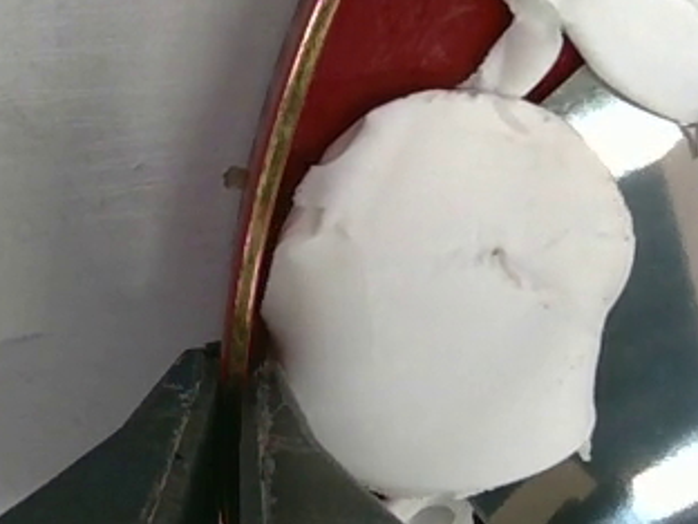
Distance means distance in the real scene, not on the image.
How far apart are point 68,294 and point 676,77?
96mm

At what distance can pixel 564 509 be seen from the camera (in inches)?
7.09

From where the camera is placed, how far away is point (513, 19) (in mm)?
146

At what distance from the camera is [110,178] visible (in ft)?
0.454

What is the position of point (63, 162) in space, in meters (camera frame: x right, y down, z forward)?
(-0.041, -0.014, 0.134)

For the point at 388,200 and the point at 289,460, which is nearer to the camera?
the point at 289,460

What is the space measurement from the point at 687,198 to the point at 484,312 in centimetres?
5.4

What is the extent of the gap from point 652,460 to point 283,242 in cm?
9.2

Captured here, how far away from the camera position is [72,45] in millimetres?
129

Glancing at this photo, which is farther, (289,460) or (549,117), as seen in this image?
(549,117)

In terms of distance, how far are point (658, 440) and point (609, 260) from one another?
0.057m

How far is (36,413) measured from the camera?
0.147 meters

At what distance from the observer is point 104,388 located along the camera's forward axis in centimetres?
15.0

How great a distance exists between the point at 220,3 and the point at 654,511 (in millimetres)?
127

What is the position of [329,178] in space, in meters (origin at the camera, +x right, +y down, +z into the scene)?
(-0.003, -0.012, 0.136)

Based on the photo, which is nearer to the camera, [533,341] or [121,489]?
[121,489]

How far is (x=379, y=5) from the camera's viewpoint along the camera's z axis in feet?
0.456

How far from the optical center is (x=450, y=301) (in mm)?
138

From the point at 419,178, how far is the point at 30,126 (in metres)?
0.055

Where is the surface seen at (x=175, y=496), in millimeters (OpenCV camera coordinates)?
(-16, 22, 90)

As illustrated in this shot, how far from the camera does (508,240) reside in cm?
14.0
